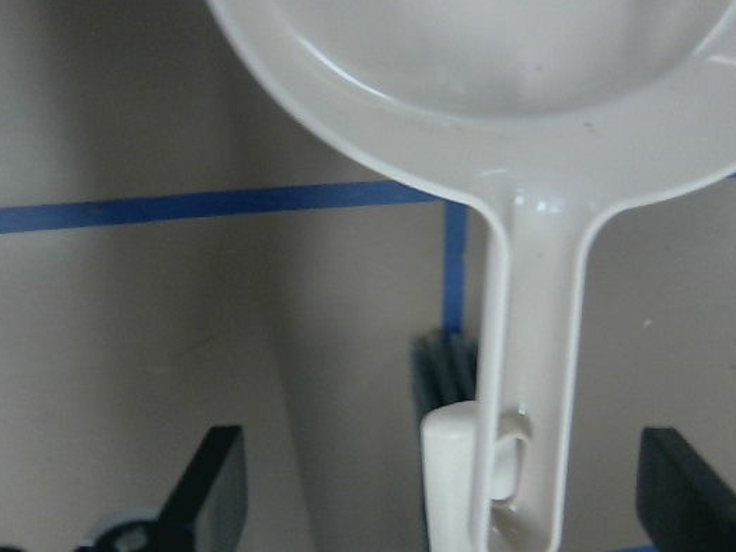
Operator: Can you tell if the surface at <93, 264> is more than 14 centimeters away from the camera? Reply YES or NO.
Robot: YES
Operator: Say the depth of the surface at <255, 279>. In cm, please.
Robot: 26.1
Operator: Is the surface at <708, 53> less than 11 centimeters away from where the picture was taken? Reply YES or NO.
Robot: NO
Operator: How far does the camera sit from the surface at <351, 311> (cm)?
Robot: 27.3
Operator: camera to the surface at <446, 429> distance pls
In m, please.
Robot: 0.252
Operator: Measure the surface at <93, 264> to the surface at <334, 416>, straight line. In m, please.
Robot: 0.120
